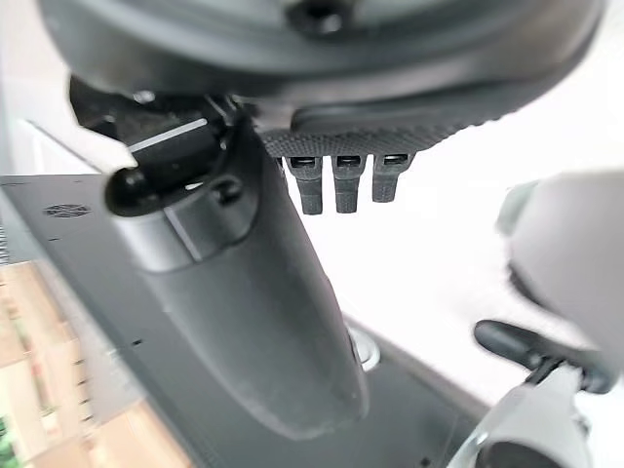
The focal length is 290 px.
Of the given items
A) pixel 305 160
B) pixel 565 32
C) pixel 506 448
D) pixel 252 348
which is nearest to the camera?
pixel 565 32

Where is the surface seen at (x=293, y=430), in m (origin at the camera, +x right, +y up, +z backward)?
(-0.005, -0.051, -0.080)

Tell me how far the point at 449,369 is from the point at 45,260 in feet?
3.092

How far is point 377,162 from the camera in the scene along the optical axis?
0.139 m

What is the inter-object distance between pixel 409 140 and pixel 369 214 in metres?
0.553

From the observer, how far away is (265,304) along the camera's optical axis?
64mm

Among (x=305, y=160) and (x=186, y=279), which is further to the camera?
(x=305, y=160)

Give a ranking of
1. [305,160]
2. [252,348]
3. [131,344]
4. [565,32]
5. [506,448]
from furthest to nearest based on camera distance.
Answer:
[131,344] > [506,448] > [305,160] > [252,348] > [565,32]

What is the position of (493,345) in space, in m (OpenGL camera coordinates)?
(0.322, -0.182, -0.519)

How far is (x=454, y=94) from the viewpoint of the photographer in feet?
0.160

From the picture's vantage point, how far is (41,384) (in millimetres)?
614

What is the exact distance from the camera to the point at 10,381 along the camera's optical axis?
566 millimetres

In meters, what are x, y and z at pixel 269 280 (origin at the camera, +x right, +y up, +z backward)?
(-0.009, -0.008, -0.064)

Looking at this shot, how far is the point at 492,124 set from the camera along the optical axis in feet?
1.526

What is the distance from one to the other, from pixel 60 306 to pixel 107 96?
0.865 metres

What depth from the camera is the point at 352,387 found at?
0.084m

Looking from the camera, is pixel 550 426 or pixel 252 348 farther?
pixel 550 426

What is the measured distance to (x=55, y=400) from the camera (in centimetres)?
65.2

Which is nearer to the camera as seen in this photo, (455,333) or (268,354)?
(268,354)

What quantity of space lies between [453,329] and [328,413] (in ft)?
1.872

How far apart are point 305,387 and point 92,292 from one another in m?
0.725

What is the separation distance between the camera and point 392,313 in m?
0.636
